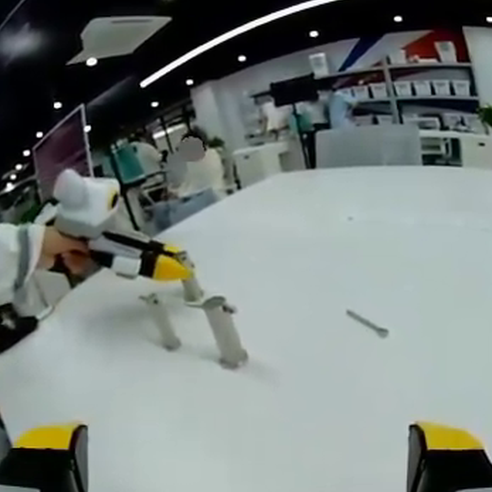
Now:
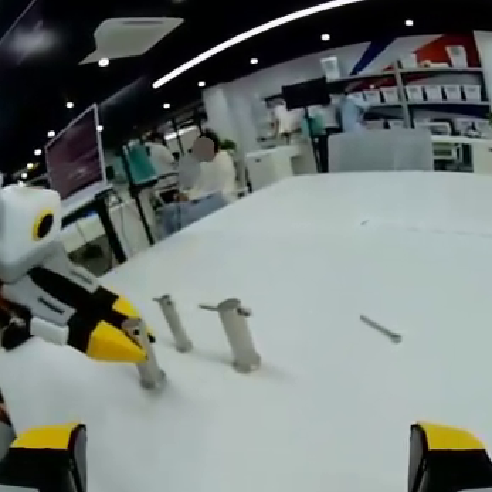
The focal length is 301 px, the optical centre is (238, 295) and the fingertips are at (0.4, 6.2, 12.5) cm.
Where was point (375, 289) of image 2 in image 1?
[361, 284]
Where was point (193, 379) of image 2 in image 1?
[181, 376]
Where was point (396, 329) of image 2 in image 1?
[382, 324]
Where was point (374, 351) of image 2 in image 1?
[361, 346]
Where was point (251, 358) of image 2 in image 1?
[238, 354]
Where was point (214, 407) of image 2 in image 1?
[202, 404]
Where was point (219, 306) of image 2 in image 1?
[204, 304]
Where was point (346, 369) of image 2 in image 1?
[333, 364]
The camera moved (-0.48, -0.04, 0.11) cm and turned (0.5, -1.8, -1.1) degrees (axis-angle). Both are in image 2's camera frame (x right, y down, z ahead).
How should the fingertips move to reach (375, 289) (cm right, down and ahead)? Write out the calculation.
Match in image 1: (361, 284)
Lens distortion: too large to triangulate
Estimated depth ≈ 31.7 cm
Right of the camera ≈ 15.4 cm
Down from the camera ≈ -0.7 cm
From the fingertips = (right, down, depth) − fingertips = (15.4, -0.7, 31.7) − (0.4, 6.2, 12.5) = (15.0, -6.9, 19.2) cm
Between the fingers? no
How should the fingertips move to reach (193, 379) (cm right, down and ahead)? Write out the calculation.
Match in image 1: (181, 376)
Lens distortion: small
With the camera's turn undone = (181, 376) rotated by (-0.5, 1.8, 1.1) degrees = (189, 377)
Disparity in x = 189 − 193 = -4 px, too small to triangulate
Estimated depth ≈ 27.0 cm
Right of the camera ≈ -4.2 cm
Down from the camera ≈ 7.8 cm
From the fingertips = (right, down, depth) − fingertips = (-4.2, 7.8, 27.0) − (0.4, 6.2, 12.5) = (-4.6, 1.6, 14.5) cm
Between the fingers? no
